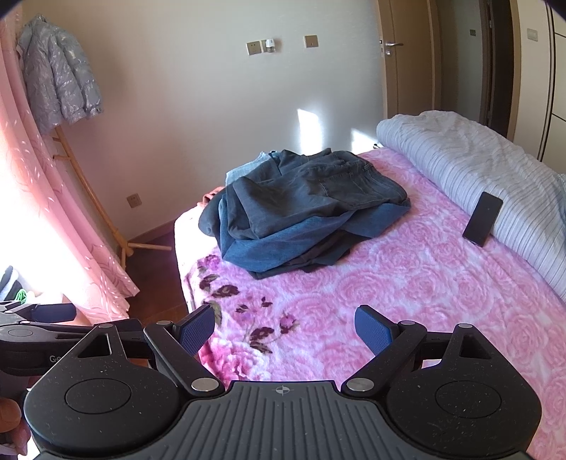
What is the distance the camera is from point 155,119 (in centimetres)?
125.5

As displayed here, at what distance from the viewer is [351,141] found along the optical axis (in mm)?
1870

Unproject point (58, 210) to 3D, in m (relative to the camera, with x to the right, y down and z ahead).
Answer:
(-0.814, -0.130, 0.710)

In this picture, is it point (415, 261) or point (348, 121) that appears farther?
point (348, 121)

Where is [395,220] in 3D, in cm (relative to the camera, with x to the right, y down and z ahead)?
(30.5, -6.4, 60.4)

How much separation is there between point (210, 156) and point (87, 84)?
904 millimetres

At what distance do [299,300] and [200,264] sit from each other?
26.3 centimetres

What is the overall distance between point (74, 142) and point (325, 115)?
1.677 metres

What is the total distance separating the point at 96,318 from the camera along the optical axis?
86.1cm

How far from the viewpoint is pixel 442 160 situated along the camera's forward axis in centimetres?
67.1

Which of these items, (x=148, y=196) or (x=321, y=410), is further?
(x=148, y=196)

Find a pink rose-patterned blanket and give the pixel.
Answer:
(389, 291)

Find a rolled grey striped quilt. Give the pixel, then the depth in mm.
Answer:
(477,166), 604 mm

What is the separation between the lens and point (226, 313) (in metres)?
0.498

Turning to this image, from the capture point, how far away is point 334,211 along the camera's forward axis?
0.528m

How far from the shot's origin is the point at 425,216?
62.2 cm

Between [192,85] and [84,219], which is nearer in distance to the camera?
[84,219]

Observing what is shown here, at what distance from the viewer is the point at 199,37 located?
1064 millimetres
